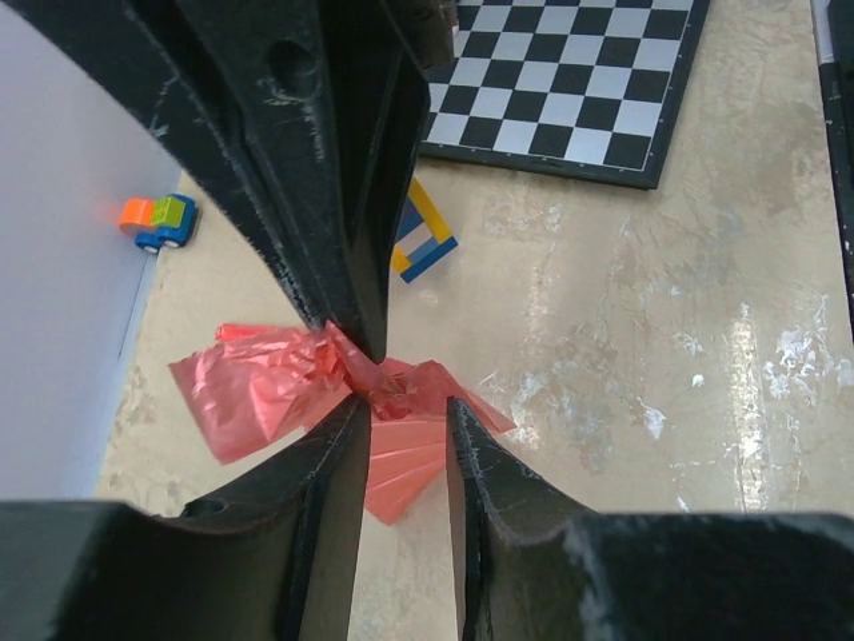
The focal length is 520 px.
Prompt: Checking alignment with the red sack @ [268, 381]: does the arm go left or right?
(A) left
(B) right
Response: (A)

